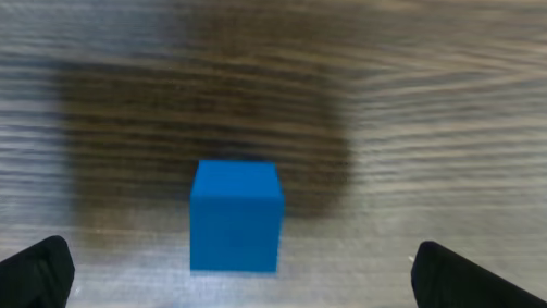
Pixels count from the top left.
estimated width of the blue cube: 25 millimetres.
